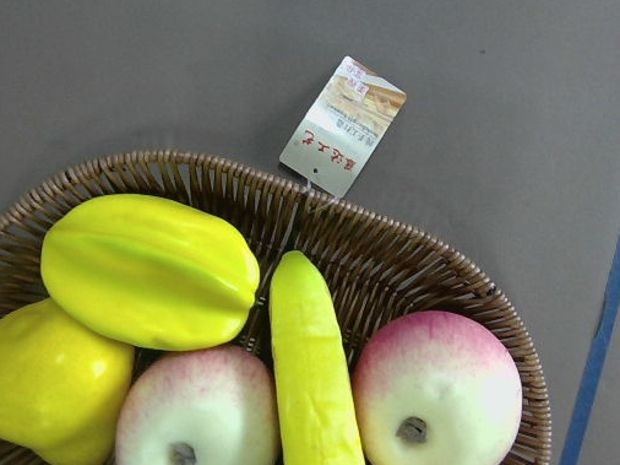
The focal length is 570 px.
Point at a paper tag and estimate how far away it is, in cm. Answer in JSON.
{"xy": [337, 136], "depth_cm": 31.4}
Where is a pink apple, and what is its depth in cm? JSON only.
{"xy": [435, 378], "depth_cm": 24.3}
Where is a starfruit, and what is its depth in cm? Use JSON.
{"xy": [157, 274], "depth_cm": 25.4}
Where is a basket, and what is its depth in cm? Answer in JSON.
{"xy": [386, 270], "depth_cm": 30.8}
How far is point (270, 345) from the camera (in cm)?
29.7
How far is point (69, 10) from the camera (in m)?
0.32
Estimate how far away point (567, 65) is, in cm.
32.6
